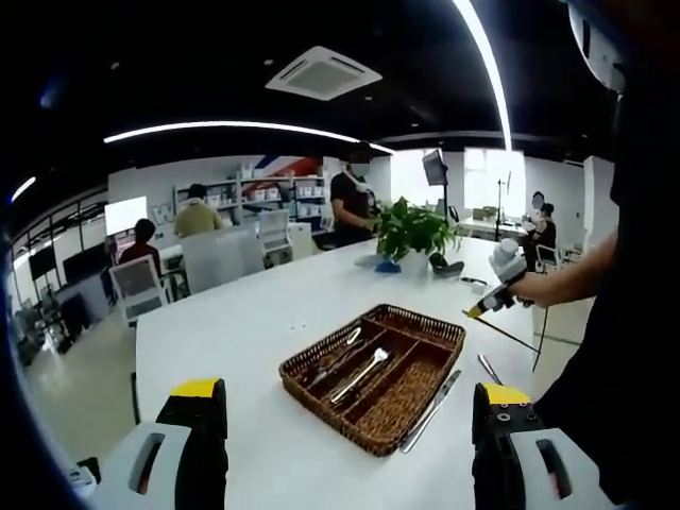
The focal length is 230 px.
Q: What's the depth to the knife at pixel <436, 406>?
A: 33.6 cm.
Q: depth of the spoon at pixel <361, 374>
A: 41.6 cm.
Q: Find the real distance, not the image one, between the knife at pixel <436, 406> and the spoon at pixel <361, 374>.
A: 15.9 cm.
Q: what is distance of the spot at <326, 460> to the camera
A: 24.9 cm.
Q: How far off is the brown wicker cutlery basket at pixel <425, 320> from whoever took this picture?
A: 54.7 cm.
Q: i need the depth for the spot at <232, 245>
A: 109.6 cm.
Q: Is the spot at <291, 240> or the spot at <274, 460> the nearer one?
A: The spot at <274, 460>.
